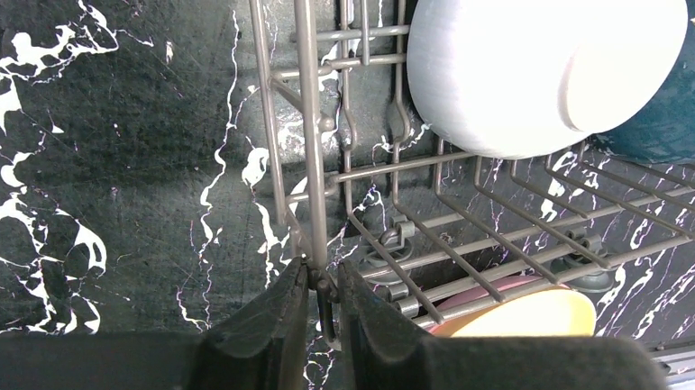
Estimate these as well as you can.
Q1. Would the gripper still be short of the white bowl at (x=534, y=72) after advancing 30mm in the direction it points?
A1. yes

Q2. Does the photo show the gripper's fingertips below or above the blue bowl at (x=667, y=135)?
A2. below

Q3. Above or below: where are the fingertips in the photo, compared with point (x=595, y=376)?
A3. above

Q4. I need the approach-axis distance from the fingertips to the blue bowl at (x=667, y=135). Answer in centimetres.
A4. 7.9cm

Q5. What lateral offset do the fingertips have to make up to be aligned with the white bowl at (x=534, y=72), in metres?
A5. right by 0.080m

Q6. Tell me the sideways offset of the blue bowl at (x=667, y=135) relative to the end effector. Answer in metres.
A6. right by 0.178m

